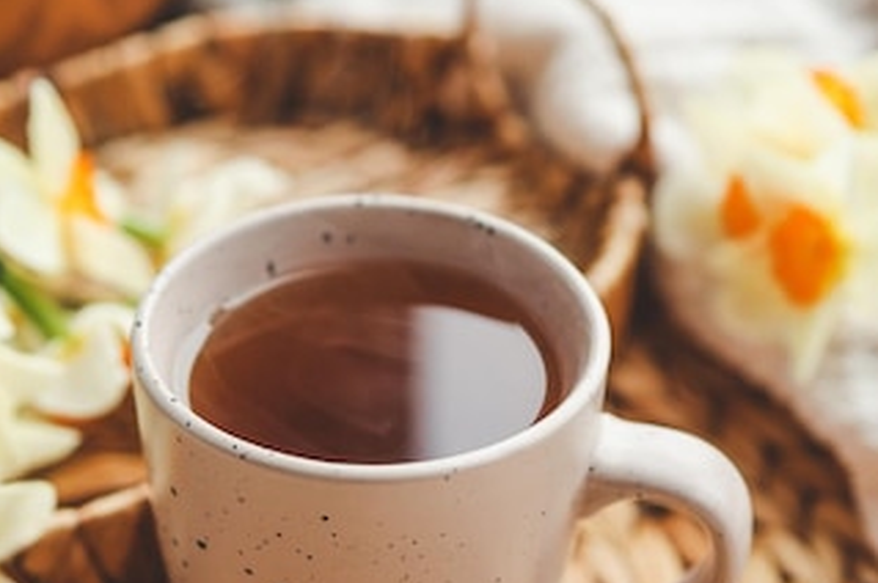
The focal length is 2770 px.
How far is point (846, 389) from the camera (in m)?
0.59
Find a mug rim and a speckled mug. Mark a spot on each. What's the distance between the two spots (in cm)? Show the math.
Mug rim: pixel (400, 468), depth ≈ 46.2 cm
Speckled mug: pixel (403, 543), depth ≈ 47.1 cm
Gap in the image plane ≈ 1.3 cm
Depth gap = 47.1 - 46.2 = 0.9 cm
Total distance = √(gap in the image plane² + depth gap²) = √(1.3² + 0.9²) = 1.6 cm
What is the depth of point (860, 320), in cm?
59.5
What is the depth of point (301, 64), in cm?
70.0
